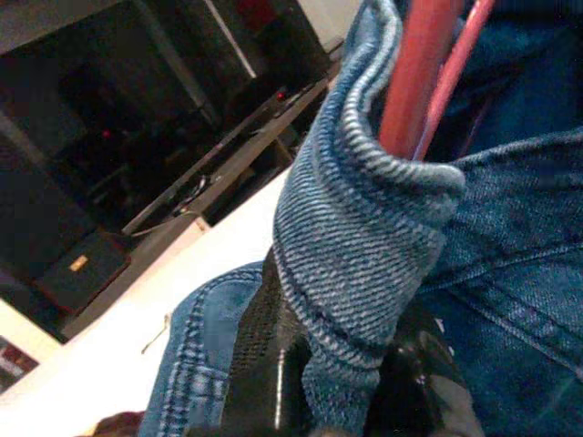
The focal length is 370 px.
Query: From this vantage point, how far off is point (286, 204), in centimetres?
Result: 6 cm
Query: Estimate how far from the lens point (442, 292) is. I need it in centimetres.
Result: 10 cm
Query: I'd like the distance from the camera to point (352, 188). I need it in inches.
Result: 2 in
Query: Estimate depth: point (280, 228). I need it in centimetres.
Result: 6 cm
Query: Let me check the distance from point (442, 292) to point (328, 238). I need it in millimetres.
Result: 61 mm
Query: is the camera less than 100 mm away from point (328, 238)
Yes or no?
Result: yes
